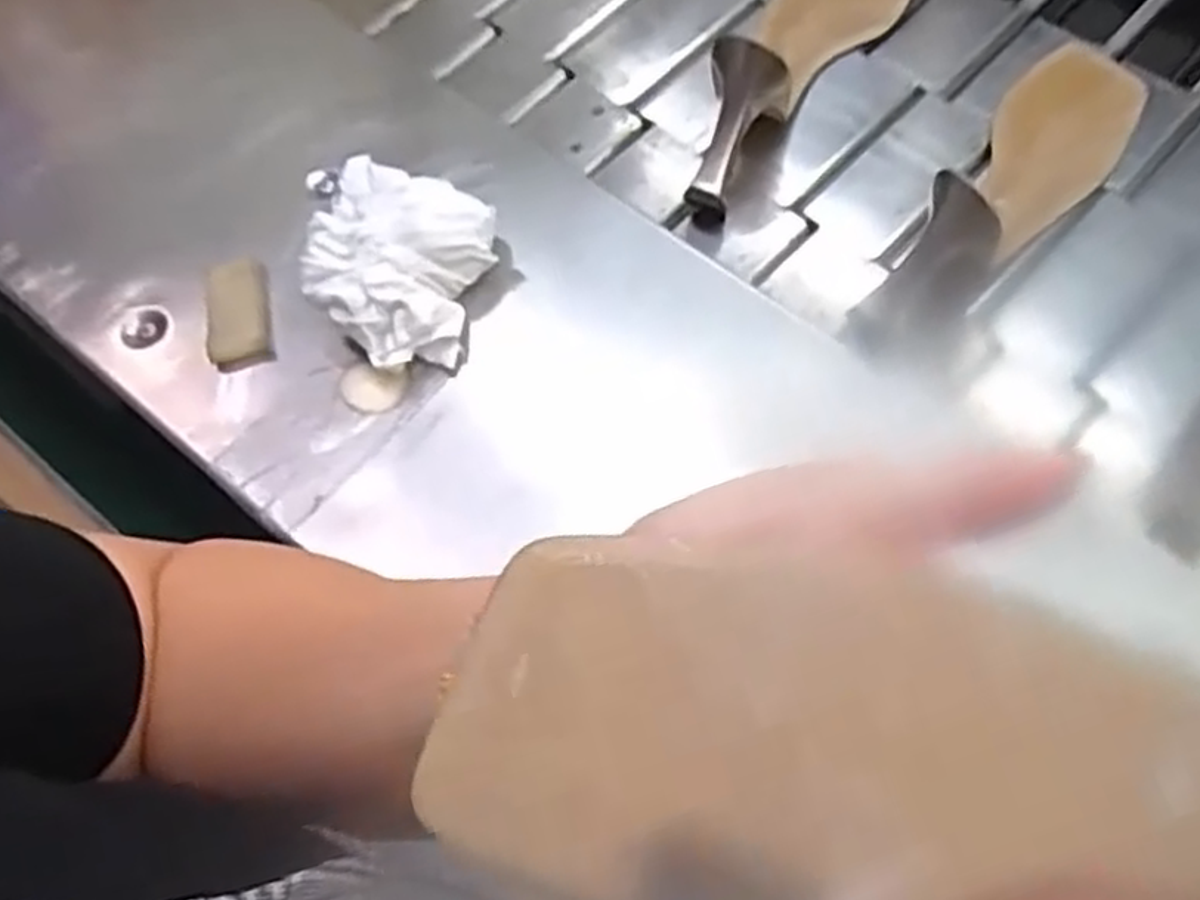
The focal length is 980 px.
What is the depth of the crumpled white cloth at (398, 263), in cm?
49.1
